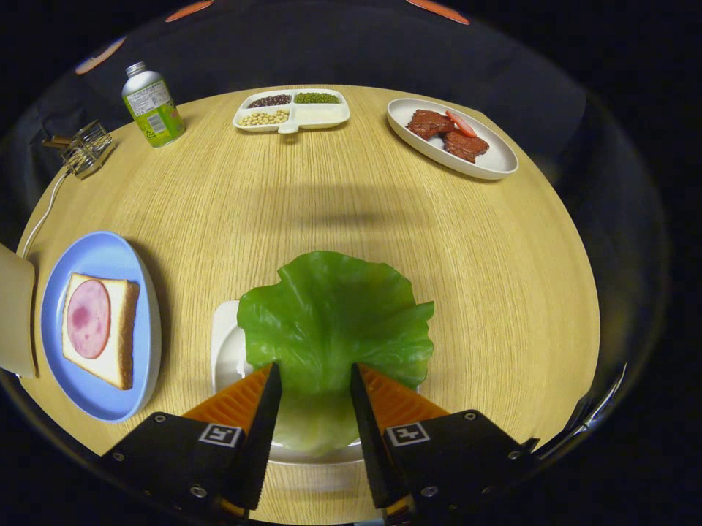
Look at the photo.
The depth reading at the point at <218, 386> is 11.9 centimetres.
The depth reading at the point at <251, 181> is 21.4 centimetres.
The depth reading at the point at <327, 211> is 20.6 centimetres.
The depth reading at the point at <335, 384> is 11.8 centimetres.
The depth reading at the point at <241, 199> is 20.2 centimetres.
